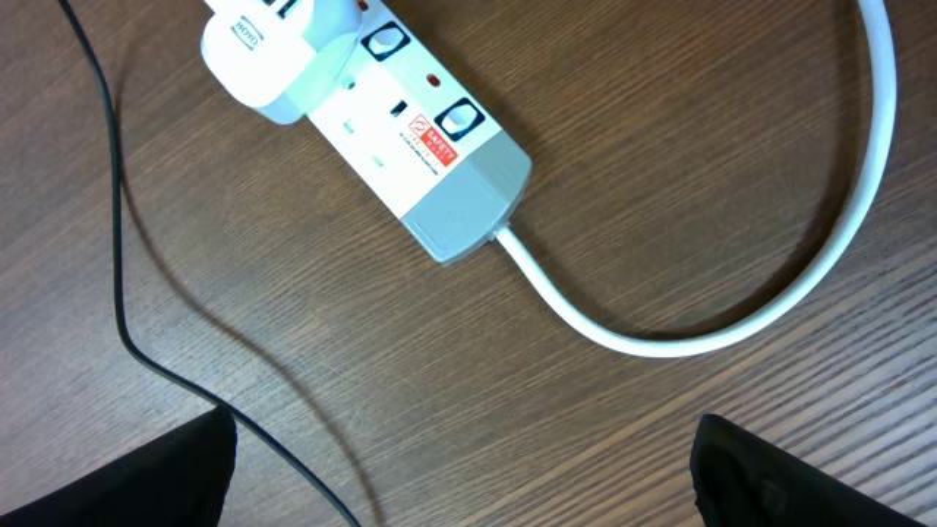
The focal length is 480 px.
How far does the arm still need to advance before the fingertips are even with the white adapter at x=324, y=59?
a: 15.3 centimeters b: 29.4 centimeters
a

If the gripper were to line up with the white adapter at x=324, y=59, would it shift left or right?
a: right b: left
b

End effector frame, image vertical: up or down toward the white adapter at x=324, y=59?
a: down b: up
b

